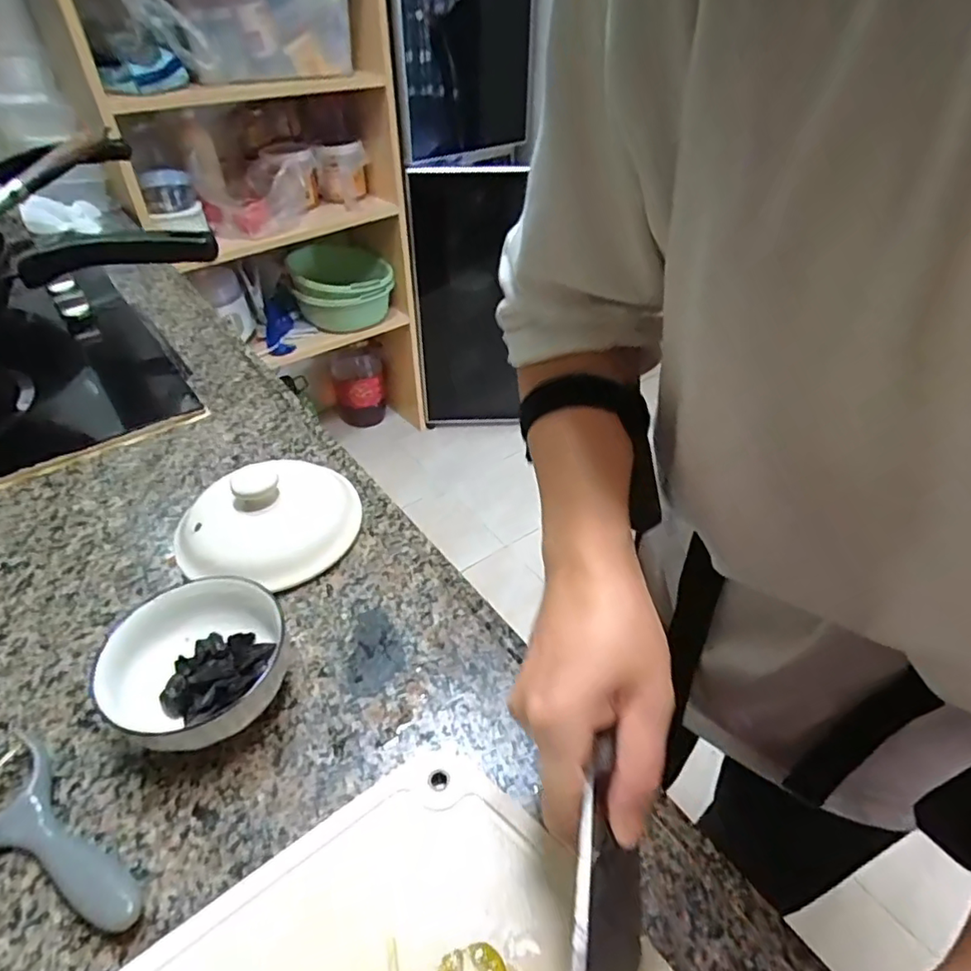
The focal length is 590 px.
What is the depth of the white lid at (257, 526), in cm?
51.1
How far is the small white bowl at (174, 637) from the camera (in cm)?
39.5
